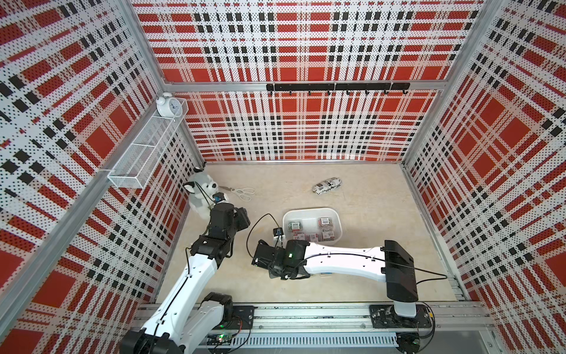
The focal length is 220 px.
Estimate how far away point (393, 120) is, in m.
1.084
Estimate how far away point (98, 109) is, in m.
0.625
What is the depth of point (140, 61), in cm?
80.2
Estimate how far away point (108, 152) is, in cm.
66.0
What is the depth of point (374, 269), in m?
0.455
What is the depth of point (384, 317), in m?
0.743
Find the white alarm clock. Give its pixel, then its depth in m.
(166, 106), 0.810 m
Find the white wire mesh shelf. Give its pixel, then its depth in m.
(135, 169), 0.694 m
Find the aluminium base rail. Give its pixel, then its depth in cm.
(285, 316), 76.0 cm
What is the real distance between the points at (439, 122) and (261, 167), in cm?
91.4
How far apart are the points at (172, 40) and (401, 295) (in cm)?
107.5
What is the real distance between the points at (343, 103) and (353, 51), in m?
0.230
